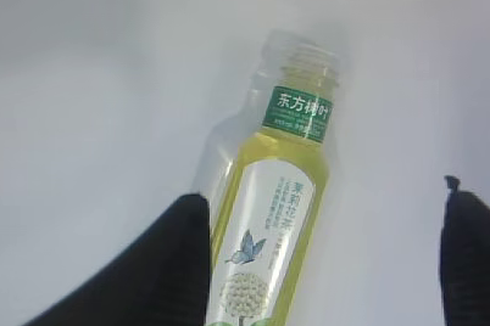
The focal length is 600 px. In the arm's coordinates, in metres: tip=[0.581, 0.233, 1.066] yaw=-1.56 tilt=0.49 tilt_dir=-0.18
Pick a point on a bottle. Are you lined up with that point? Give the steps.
Bottle: pixel (268, 211)
Going straight down, the gripper lands at: (279, 177)
Offset right in the picture: about -0.006 m
Offset up in the picture: about -0.019 m
Picture right, in the arm's axes = (cos(yaw), sin(yaw)) = (cos(-1.56), sin(-1.56)) = (0.011, -1.000)
Picture up, in the arm's axes = (-sin(yaw), cos(yaw)) = (1.000, 0.011)
Move = offset right * picture right + offset up * picture up = -0.006 * (0.011, -1.000) + (-0.019) * (1.000, 0.011) = (-0.019, 0.006) m
New position = tip + move = (0.581, 0.233) + (-0.019, 0.006) = (0.562, 0.239) m
Length of the move = sqrt((-0.019)^2 + 0.006^2) = 0.01992 m
Lined up (within 0.02 m)? 0.01992 < 0.02, so yes
